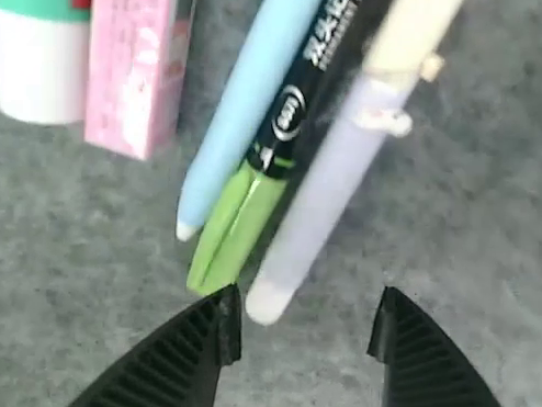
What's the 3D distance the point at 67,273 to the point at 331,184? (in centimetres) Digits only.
8.5

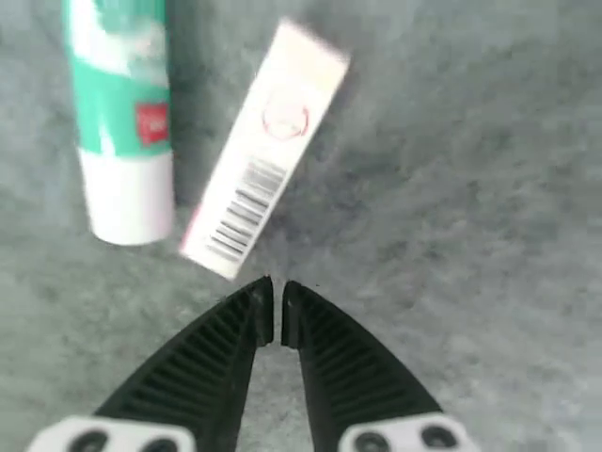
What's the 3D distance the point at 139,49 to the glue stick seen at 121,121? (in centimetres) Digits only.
1.6

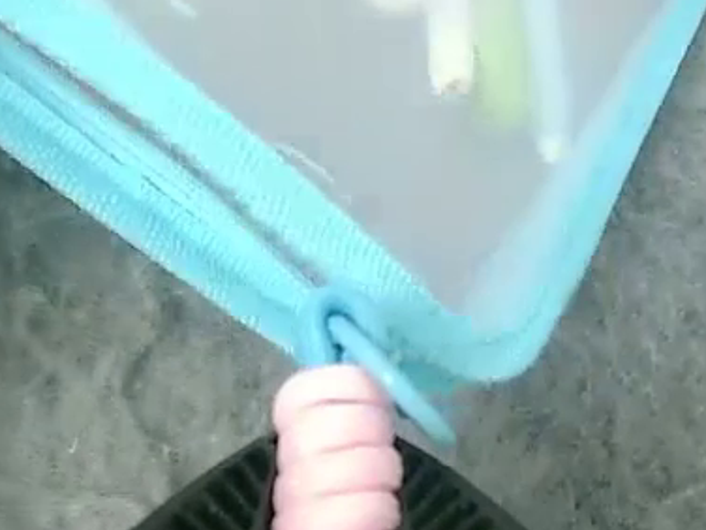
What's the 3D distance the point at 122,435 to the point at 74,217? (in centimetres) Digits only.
6.0

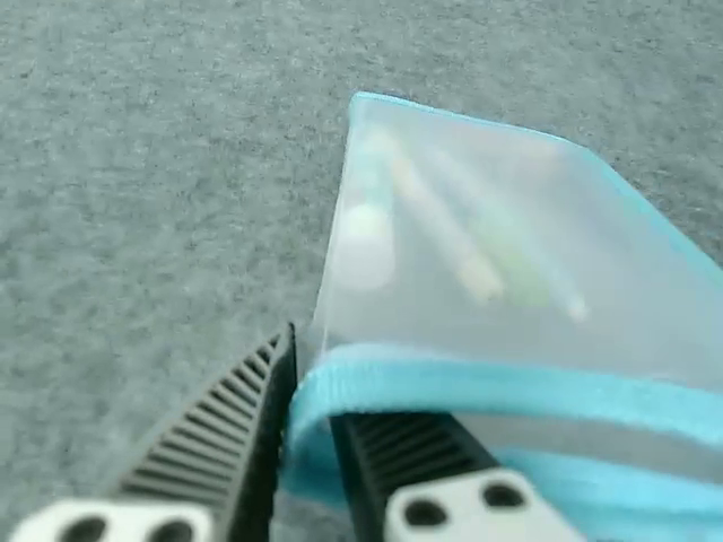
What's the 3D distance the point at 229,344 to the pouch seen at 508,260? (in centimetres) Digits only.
11.5

